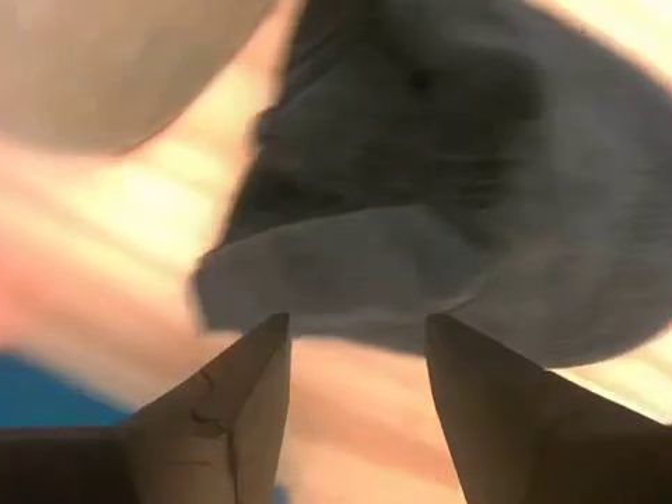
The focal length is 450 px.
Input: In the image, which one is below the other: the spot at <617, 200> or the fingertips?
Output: The fingertips appear below the spot at <617, 200> in the image.
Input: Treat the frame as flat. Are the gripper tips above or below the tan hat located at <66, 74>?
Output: The gripper tips appear below the tan hat located at <66, 74> in the frame.
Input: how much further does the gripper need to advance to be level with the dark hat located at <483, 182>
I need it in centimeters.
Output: The dark hat located at <483, 182> is 9.7 cm ahead.
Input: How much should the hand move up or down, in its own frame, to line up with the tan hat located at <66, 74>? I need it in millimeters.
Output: For the arm to point straight at the tan hat located at <66, 74>, its up/down shift in the gripper's frame is 59 mm up.
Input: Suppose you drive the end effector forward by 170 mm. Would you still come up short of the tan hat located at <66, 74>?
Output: Nope.
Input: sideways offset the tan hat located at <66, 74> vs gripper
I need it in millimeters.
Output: Estimate: 104 mm left.
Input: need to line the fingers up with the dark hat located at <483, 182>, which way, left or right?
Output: I'd say right.
